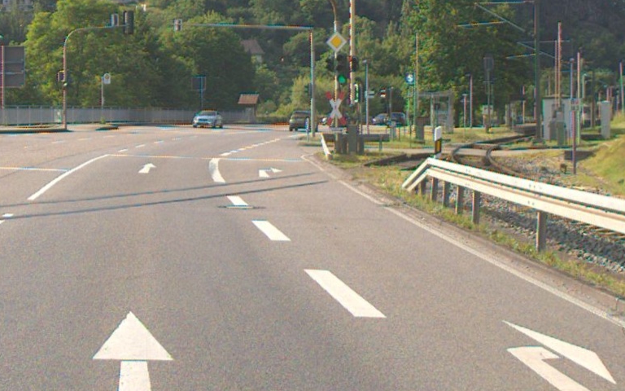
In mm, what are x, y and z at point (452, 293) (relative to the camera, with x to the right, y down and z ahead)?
(1242, 837, 12237)

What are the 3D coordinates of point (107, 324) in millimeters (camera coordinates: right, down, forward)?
(-1493, 899, 9543)

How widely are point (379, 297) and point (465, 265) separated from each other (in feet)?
10.0

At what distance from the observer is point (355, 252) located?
15.5 metres

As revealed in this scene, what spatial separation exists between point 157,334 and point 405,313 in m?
2.45

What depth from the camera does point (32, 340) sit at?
8.93 meters

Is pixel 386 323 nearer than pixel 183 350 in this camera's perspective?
No

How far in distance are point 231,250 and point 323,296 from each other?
3418 mm

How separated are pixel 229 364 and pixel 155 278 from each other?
161 inches

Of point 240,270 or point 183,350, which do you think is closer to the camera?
point 183,350

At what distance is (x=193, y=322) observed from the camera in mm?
9856

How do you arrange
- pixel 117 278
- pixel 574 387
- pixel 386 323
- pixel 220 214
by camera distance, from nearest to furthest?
pixel 574 387 < pixel 386 323 < pixel 117 278 < pixel 220 214

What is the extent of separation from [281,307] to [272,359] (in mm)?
2424

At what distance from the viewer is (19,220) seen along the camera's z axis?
18.5 meters

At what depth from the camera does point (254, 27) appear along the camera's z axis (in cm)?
7430

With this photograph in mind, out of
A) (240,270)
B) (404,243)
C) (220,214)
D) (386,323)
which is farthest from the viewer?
(220,214)

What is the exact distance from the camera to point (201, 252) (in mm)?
14793

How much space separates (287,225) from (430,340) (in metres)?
9.56

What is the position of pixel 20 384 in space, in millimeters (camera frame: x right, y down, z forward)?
(-1673, 1036, 7491)

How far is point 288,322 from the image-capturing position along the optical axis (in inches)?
399

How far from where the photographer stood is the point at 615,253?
1657 cm

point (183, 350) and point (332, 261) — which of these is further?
point (332, 261)

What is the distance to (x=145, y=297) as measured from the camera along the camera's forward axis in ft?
36.2
